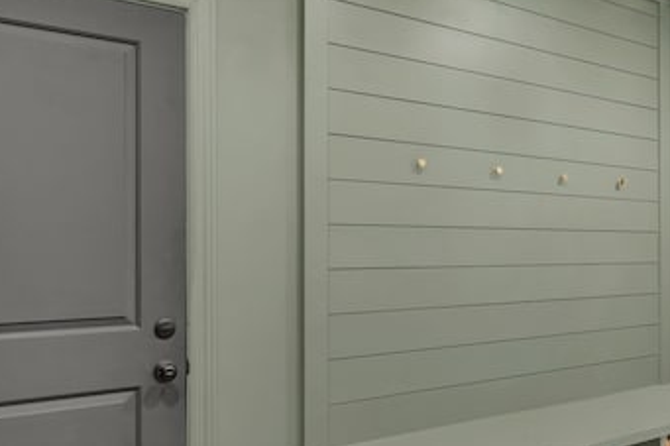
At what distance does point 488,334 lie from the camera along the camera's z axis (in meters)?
2.76

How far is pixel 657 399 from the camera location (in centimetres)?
296

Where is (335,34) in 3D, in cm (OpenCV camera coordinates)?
(1, -73, 246)

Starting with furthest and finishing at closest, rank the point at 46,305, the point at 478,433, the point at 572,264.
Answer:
the point at 572,264 > the point at 478,433 > the point at 46,305

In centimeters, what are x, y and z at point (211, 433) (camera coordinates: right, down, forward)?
(-42, 73, 219)

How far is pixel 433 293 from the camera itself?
2619mm

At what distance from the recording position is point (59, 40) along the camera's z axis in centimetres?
205

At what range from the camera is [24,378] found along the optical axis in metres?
1.96

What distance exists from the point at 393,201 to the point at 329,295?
48 cm

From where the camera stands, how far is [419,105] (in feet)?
8.59

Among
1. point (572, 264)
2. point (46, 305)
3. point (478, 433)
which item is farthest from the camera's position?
point (572, 264)

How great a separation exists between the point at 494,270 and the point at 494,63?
95 centimetres

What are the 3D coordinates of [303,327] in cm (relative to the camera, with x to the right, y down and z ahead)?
(-11, 39, 234)

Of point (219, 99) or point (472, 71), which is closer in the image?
point (219, 99)

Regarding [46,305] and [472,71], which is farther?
[472,71]

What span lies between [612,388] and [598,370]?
141 millimetres

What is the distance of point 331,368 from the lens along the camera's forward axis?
2.39 metres

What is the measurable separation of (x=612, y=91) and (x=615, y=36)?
0.30 metres

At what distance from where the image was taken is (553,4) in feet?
9.91

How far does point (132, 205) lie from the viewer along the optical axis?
83.7 inches

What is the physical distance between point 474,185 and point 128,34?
149 centimetres

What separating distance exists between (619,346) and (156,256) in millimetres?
2399
